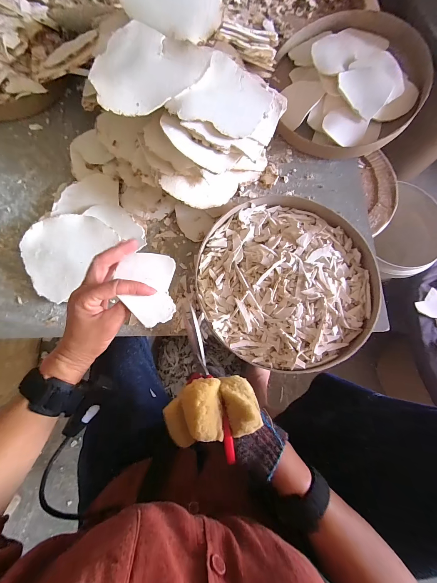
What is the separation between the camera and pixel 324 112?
0.486 meters

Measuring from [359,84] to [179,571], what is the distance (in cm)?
73.0

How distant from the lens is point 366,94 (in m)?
0.466

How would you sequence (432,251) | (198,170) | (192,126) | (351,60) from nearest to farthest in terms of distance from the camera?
(192,126) < (198,170) < (351,60) < (432,251)

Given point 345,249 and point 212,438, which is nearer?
point 212,438

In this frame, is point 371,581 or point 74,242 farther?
point 74,242

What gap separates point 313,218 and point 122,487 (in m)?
0.528

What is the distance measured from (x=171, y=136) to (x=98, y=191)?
0.184 meters

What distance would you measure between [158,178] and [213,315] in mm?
247

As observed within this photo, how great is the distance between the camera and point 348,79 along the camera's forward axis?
1.522ft

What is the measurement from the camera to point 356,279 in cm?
42.1

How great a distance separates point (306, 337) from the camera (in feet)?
1.288

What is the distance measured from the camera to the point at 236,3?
56.7 cm

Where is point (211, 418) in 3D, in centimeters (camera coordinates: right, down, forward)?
(-0.7, 12.5, 24.0)

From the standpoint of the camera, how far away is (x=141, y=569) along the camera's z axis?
0.172 meters

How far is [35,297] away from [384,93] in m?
0.738

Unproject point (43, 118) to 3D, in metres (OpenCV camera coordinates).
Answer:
(-0.367, -0.363, 0.511)

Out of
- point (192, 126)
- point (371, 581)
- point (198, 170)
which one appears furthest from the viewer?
point (198, 170)

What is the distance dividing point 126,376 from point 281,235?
1.297ft

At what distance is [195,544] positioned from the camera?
0.206 m

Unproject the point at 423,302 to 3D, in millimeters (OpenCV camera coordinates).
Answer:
(565, 30, 671)

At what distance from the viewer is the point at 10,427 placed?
0.806 ft
